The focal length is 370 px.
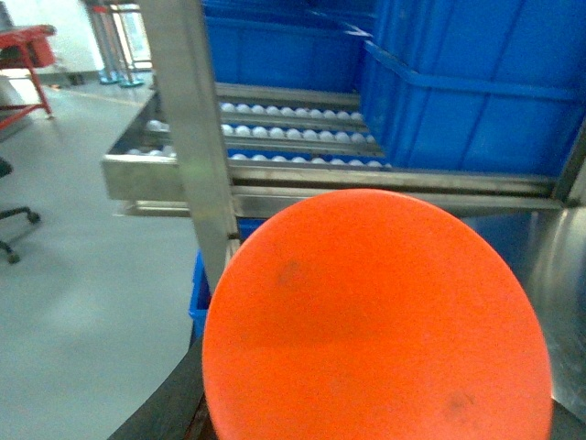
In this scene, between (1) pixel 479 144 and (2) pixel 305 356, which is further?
(1) pixel 479 144

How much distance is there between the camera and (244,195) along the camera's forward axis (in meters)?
0.56

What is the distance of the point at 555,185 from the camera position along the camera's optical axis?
25.79 inches

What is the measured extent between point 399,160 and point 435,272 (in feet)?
2.08

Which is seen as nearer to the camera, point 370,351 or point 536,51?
point 370,351

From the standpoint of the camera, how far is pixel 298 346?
6.8 centimetres

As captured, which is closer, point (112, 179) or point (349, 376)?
point (349, 376)

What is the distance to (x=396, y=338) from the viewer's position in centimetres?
6.7

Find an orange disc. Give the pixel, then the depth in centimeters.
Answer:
[375,321], 6.9 centimeters

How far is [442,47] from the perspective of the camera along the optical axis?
563mm

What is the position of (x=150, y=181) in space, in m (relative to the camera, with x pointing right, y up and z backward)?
(-0.231, 0.072, -0.569)

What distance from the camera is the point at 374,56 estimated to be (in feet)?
2.48

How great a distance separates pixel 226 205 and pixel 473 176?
0.43 meters

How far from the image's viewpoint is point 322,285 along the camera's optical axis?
70 millimetres

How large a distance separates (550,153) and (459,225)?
0.74 meters

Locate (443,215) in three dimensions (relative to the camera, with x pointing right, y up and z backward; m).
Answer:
(0.029, 0.002, -0.075)

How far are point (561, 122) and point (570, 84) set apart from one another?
6.3cm

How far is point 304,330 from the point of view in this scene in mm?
69
